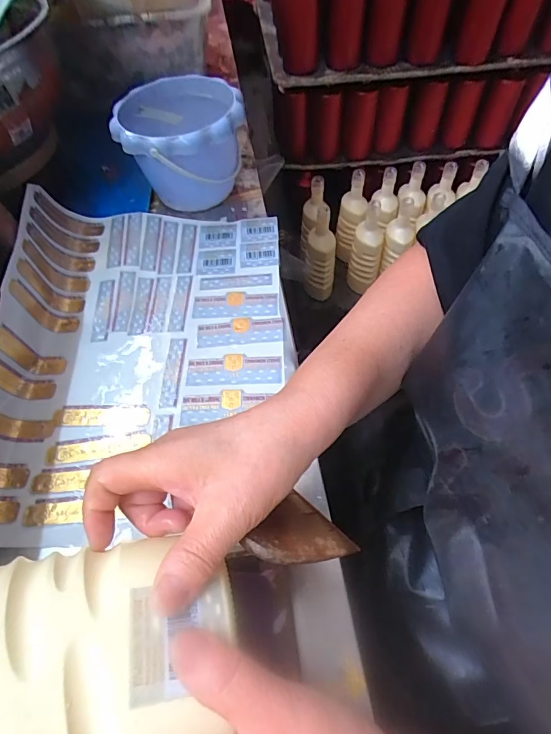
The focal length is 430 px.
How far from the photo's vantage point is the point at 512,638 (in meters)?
0.19

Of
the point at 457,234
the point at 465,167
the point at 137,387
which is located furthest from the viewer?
the point at 465,167

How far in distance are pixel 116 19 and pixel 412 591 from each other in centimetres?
77.2

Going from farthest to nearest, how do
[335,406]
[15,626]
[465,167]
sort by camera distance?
[465,167], [335,406], [15,626]

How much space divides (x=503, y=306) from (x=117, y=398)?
34.0 centimetres

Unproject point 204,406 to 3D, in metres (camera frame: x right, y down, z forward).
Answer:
(-0.067, 0.037, 0.404)

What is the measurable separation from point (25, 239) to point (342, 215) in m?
0.88

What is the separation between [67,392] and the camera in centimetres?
42.2

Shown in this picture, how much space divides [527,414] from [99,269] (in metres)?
0.47

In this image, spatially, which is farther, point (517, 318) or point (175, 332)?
point (175, 332)

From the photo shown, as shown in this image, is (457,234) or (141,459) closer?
(141,459)

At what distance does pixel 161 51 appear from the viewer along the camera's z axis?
64.7 cm

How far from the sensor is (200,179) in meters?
0.51

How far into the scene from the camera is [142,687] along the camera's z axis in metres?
0.18

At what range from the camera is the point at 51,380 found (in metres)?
0.43

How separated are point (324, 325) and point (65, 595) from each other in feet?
3.68

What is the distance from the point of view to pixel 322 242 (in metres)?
1.07

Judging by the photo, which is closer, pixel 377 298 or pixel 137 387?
pixel 377 298

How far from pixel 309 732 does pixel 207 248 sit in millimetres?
473

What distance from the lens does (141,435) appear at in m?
0.39

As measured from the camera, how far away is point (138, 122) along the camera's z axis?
0.54 meters

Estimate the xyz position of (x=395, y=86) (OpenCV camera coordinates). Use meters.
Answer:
(0.305, -0.711, 1.082)

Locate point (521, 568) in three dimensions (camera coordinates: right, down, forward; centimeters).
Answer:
(11.1, 9.1, 19.3)
